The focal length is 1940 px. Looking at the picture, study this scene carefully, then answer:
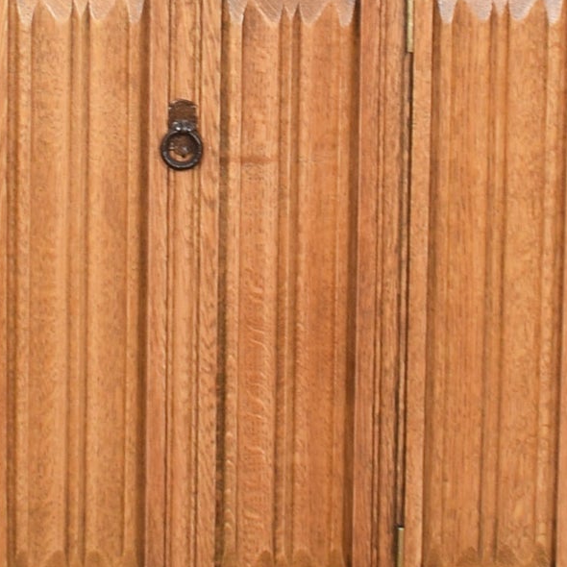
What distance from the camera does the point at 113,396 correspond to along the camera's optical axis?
2.02 m

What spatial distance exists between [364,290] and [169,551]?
0.34m

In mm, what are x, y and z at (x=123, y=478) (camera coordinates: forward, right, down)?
(2040, -168, 203)

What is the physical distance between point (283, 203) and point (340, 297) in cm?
12

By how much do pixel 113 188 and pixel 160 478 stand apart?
31 centimetres

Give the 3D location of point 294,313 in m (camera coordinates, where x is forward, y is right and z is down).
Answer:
(2.02, 0.01, 0.03)

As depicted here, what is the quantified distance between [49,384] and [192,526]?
0.21 m

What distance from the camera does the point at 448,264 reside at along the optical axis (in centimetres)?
202

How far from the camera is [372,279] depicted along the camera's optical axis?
6.57 feet

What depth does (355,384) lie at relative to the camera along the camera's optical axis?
203cm

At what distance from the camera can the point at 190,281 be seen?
1.99 meters

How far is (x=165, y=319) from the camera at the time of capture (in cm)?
200

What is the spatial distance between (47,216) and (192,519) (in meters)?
0.35

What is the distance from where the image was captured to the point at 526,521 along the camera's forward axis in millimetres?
2079

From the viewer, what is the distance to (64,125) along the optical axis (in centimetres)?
196

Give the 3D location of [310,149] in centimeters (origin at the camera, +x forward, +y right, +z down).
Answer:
(198, 3, -14)

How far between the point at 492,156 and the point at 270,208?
0.77ft

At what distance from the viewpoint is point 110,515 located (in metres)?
2.04
